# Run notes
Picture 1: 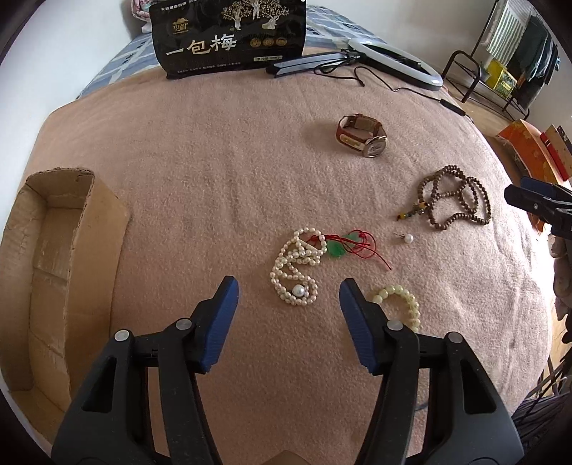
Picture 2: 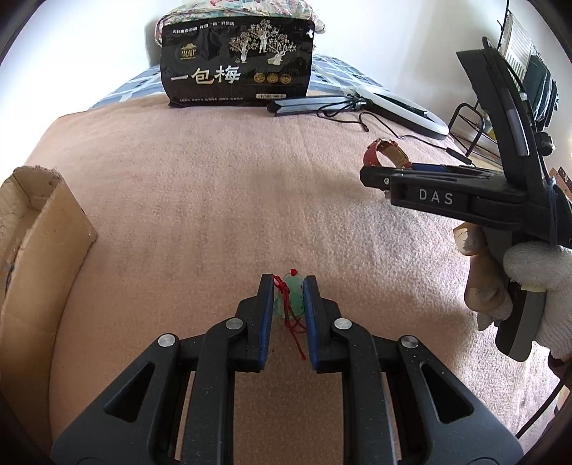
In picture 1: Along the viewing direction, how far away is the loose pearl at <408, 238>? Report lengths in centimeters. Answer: approximately 17.7 centimeters
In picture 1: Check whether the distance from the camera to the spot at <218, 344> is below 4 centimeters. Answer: no
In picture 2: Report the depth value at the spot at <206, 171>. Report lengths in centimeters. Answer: approximately 20.0 centimeters
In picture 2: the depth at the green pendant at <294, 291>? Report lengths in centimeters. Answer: approximately 11.8 centimeters
